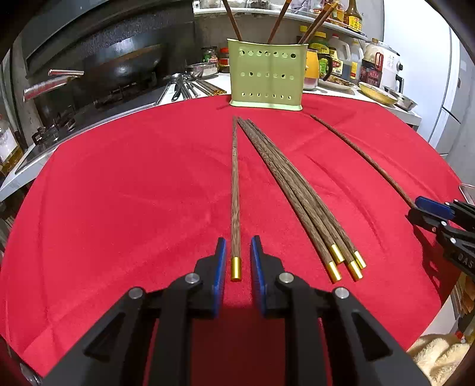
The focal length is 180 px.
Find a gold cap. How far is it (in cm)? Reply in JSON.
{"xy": [234, 260], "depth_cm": 12.2}
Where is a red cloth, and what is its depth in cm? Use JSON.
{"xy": [124, 208], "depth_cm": 15.9}
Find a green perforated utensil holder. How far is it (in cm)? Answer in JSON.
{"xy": [267, 74], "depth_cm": 26.2}
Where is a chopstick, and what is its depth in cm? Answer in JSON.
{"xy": [334, 130], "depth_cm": 25.3}
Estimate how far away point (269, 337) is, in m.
0.089
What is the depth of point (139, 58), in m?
0.338
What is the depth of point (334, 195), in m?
0.163
